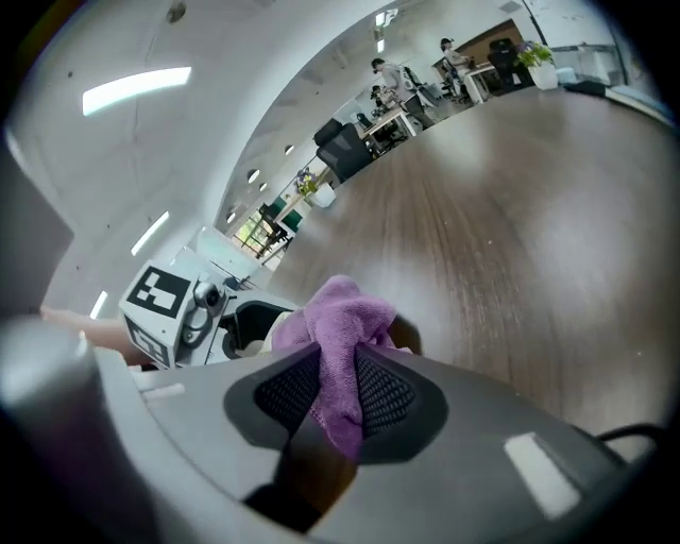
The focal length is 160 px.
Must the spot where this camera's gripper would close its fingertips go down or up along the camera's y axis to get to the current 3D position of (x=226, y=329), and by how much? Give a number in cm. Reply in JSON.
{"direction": "down", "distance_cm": 2.6}

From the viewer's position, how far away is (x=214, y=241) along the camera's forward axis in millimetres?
4524

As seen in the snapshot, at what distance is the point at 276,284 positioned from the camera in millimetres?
461

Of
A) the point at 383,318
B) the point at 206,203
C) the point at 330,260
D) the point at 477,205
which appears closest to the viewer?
the point at 383,318

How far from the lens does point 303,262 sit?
0.40 metres

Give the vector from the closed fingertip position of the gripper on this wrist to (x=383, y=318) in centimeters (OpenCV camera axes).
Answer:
(4.0, -1.3, 1.0)

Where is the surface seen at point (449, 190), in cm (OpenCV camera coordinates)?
(15.4, -10.4, 18.6)

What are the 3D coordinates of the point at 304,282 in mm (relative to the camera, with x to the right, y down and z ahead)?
(-74, 35, 333)

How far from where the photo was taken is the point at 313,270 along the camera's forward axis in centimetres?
33.4

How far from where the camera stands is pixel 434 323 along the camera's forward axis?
116mm

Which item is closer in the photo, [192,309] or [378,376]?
[378,376]

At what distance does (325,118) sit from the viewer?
4.28m

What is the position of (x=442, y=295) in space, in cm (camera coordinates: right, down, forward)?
(8.9, 2.6, 12.3)

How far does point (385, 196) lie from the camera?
0.31 metres

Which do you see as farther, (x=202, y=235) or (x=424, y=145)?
(x=202, y=235)

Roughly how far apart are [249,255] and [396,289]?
589.5 cm

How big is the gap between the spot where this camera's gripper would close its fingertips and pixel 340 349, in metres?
0.02

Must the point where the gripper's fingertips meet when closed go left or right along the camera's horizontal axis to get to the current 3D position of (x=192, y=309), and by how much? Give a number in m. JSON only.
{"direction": "left", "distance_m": 0.147}

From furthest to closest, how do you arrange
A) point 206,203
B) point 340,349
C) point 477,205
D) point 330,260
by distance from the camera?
point 206,203 > point 330,260 > point 477,205 > point 340,349

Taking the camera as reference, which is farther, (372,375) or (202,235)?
(202,235)

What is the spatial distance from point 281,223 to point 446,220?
8.675 feet

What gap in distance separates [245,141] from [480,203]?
3.76 meters

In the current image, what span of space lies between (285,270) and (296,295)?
0.607 feet

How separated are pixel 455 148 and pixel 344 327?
0.38 metres

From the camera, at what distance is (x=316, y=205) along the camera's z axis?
0.75 meters

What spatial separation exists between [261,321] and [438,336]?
7.98 inches

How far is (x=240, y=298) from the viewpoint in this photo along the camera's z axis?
186 millimetres
